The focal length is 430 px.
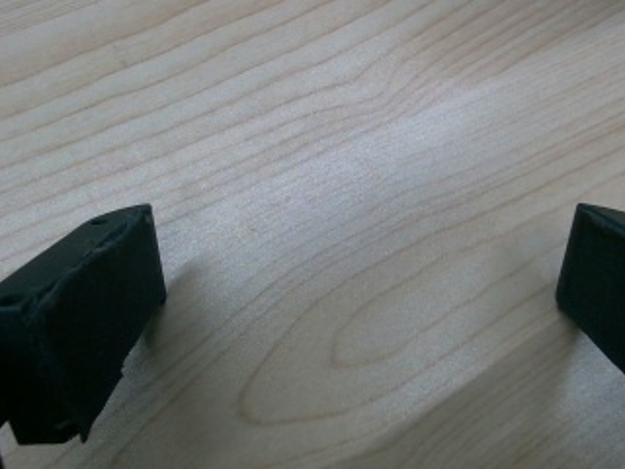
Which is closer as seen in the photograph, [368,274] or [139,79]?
[368,274]

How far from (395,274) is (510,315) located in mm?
28

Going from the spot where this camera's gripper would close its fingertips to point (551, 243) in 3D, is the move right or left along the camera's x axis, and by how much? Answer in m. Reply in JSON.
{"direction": "right", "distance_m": 0.044}

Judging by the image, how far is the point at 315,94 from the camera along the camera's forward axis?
0.12 m

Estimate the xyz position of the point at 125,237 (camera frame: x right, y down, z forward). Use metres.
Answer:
(-0.033, 0.001, 0.076)

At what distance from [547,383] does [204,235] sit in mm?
86

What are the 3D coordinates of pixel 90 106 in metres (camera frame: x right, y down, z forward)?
(-0.062, -0.036, 0.120)

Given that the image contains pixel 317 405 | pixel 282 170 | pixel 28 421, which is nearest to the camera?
pixel 28 421

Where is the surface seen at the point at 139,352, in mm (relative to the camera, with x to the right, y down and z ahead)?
(-38, 26, 95)

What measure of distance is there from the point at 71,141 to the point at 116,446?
0.08 meters

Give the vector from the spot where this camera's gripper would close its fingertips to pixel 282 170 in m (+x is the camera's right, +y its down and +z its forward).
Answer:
(-0.023, -0.019, 0.000)

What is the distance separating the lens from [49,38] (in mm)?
130

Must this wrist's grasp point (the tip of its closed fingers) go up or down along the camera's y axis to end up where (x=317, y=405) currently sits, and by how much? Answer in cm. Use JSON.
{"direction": "down", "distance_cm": 3.4}

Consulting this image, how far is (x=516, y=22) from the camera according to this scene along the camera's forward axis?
0.424ft

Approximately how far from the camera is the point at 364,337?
0.311ft

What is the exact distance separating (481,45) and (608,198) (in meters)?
0.06

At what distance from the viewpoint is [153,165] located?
113 millimetres

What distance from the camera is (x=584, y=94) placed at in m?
0.12

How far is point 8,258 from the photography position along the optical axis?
0.10 m

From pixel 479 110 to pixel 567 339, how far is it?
0.06 m

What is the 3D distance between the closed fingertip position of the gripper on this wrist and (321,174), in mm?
22

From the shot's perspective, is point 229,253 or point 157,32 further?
point 157,32

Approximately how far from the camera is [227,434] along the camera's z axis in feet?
0.29

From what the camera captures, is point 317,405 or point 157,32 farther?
point 157,32

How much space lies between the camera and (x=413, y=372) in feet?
0.30

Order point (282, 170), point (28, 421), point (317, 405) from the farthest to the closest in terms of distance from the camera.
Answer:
point (282, 170) → point (317, 405) → point (28, 421)
